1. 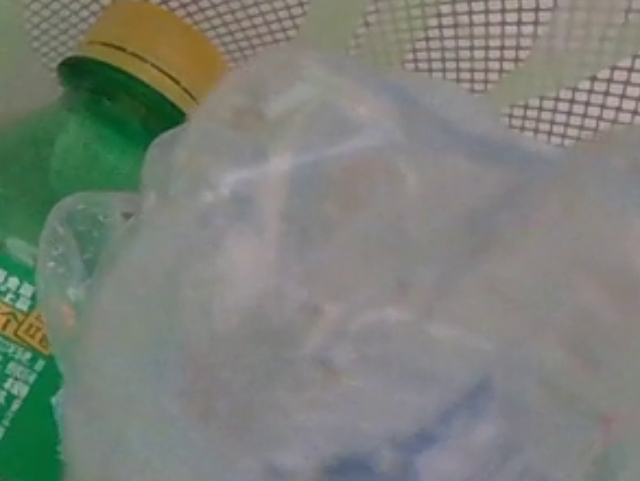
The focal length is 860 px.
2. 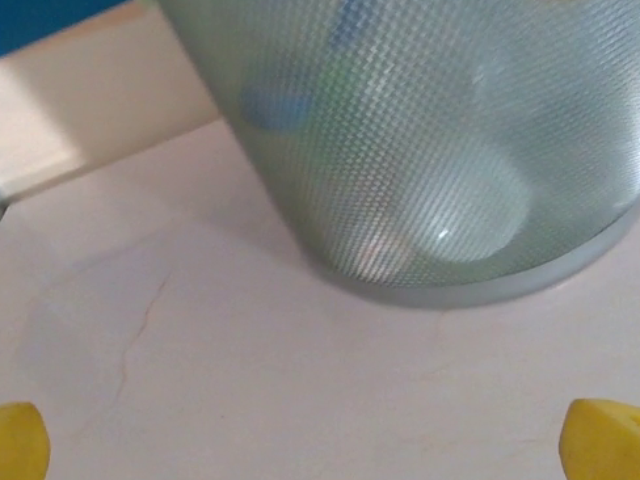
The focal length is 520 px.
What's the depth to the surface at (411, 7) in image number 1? Along the camera's viewing axis, the surface at (411, 7) in image number 1 is 0.168 metres out.
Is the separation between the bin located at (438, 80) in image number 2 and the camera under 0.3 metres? Yes.
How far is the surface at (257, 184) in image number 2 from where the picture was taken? The range from the camera to the surface at (257, 184) in image number 2 is 0.407 metres.
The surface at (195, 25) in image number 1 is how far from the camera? The surface at (195, 25) in image number 1 lies at roughly 0.188 metres from the camera.
